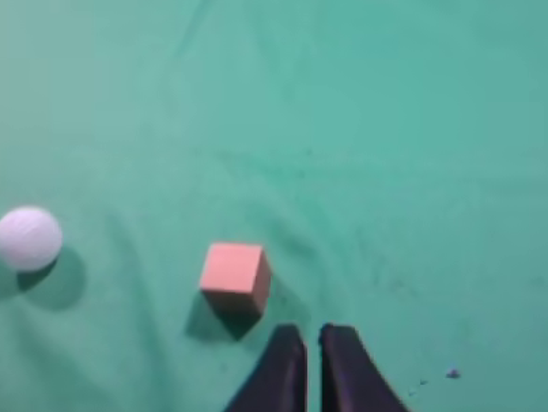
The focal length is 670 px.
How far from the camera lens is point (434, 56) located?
1.652 ft

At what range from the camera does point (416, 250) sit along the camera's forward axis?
0.400 meters

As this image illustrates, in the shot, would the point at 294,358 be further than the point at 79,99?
No

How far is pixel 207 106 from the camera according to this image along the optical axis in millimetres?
512

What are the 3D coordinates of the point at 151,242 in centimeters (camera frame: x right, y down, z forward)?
(-7.9, 2.4, 43.9)

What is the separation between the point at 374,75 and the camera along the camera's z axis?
0.502 meters

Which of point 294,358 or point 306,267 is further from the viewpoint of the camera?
point 306,267

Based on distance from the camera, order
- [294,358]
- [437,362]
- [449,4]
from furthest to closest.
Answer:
[449,4], [437,362], [294,358]

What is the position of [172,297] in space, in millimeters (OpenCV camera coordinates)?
(-61, 55, 410)

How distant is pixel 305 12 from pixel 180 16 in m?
0.111

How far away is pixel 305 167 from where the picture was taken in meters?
0.456

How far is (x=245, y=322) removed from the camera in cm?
38.8

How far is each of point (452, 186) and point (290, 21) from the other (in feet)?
0.726

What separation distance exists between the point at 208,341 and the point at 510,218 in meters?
0.196

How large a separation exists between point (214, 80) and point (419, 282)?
241mm

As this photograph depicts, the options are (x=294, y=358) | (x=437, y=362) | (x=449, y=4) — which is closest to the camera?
(x=294, y=358)

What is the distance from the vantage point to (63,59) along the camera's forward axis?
0.577 meters

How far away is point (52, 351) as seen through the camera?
40.2 centimetres

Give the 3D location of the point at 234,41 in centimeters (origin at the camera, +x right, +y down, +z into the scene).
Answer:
(-3.3, -13.7, 55.5)

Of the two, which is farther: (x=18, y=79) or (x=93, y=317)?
(x=18, y=79)

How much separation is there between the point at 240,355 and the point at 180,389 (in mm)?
36

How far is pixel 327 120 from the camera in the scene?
1.578 feet

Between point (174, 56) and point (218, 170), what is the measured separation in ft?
0.457
